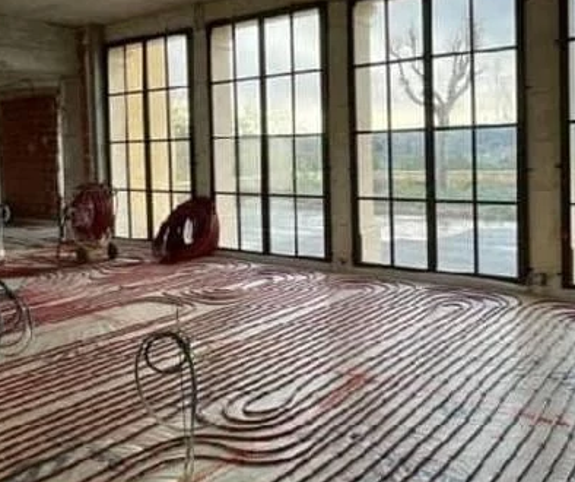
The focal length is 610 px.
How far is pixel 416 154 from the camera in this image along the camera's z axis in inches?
222

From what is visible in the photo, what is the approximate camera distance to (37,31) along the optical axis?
7.95 meters

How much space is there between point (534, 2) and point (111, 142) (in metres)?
5.93

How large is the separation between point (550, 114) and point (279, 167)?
9.76 ft

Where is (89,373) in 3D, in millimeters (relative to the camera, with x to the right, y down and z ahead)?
(-1108, 730, 3645)

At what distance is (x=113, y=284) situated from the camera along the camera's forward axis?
19.6ft

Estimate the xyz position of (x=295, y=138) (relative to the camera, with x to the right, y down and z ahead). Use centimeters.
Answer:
(9, -111, 653)

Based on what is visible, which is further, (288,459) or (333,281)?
(333,281)

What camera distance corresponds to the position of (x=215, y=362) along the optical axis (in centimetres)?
370

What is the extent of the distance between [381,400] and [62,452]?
1.46m

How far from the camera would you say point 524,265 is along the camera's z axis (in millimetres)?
5131

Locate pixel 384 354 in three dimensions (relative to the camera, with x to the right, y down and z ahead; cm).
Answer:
(59, 67, 378)

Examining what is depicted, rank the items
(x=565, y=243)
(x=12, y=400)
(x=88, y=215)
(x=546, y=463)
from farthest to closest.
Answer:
1. (x=88, y=215)
2. (x=565, y=243)
3. (x=12, y=400)
4. (x=546, y=463)

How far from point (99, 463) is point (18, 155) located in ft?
34.5

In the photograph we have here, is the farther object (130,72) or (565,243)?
(130,72)

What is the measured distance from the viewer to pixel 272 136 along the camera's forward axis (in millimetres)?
6751

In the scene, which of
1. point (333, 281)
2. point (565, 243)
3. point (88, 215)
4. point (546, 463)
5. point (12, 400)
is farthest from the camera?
point (88, 215)

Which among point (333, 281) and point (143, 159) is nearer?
point (333, 281)

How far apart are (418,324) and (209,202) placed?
3583 millimetres

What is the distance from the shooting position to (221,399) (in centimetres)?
319

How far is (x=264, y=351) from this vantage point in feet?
12.8

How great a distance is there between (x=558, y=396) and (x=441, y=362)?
69cm

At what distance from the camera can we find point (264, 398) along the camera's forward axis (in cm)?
319
